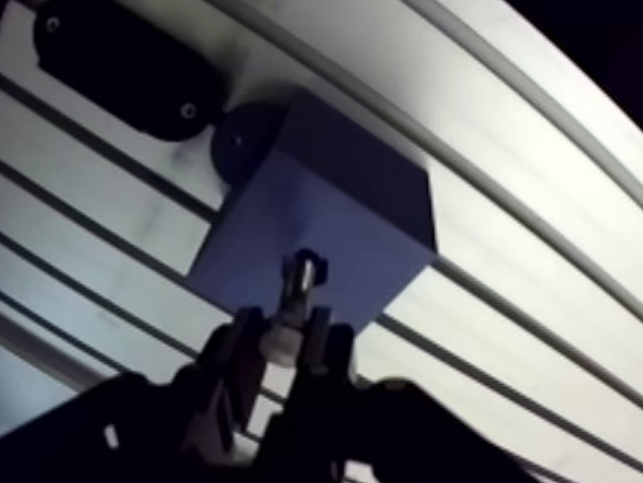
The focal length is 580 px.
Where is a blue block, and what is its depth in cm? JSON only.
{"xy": [334, 199], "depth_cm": 20.6}
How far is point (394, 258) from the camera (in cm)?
22.1
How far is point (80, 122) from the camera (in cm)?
25.7
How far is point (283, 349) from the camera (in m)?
0.168
